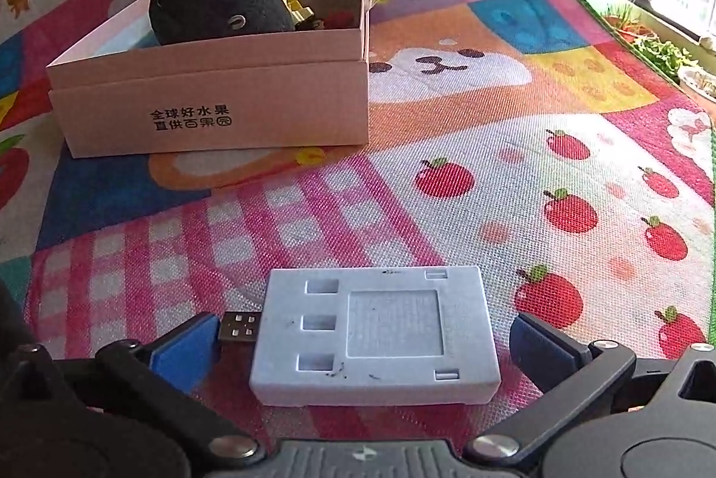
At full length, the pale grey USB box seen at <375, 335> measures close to 6.7 centimetres.
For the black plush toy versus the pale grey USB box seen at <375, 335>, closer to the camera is the pale grey USB box.
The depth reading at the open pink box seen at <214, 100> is 22.4 centimetres.
